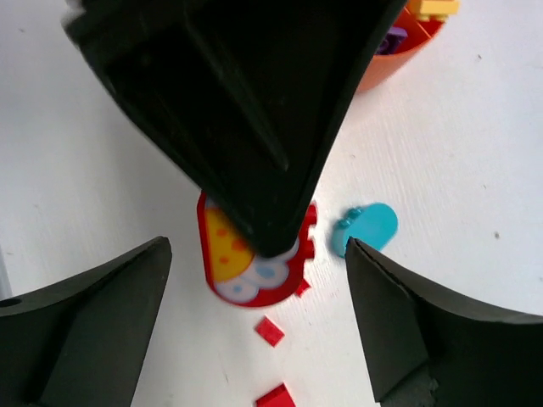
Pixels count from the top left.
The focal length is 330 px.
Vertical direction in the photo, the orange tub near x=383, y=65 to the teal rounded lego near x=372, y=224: down.
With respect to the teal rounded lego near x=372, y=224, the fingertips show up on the left side of the frame.
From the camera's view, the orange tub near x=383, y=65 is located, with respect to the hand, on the right.
